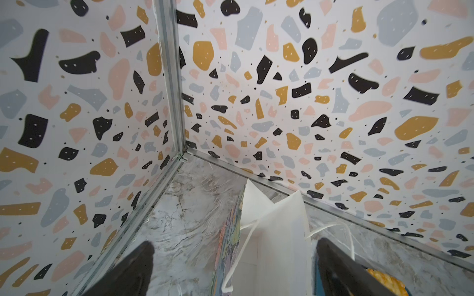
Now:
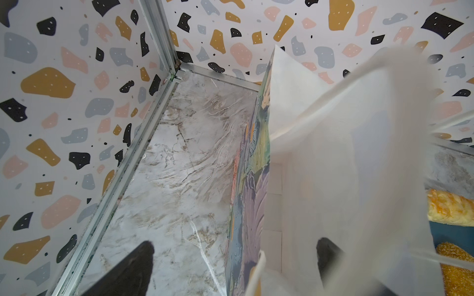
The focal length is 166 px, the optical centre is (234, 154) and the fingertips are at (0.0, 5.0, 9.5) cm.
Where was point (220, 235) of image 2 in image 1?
out of view
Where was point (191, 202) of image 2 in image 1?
[180, 265]
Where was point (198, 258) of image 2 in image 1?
out of view
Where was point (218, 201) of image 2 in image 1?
[203, 266]
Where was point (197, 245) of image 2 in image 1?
out of view
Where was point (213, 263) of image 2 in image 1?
out of view
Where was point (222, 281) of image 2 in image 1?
out of view
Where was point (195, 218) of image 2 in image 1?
[182, 282]
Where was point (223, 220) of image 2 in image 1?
[206, 286]
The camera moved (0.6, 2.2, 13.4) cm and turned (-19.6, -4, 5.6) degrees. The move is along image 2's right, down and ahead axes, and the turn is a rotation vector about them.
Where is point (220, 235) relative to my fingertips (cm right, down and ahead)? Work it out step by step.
Match in image 1: out of view, so can't triangulate
Estimated depth ≈ 32.6 cm
Right of the camera ≈ -2.8 cm
Down from the camera ≈ 14.9 cm
From the fingertips = (right, down, depth) − fingertips = (-2.8, 14.9, 32.6) − (0.0, 5.0, 9.5) = (-2.8, 9.9, 23.1) cm
Between the fingers? no
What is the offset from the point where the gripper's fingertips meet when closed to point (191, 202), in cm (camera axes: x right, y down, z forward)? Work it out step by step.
Match in image 1: (180, 265)
Lens distortion: small, but non-square pixels can throw off triangulation
Estimated depth ≈ 34.5 cm
Right of the camera ≈ -9.0 cm
Down from the camera ≈ 9.3 cm
From the fingertips = (right, down, depth) − fingertips = (-9.0, 9.3, 34.5) − (0.0, 5.0, 9.5) = (-9.0, 4.3, 25.0) cm
Between the fingers? no
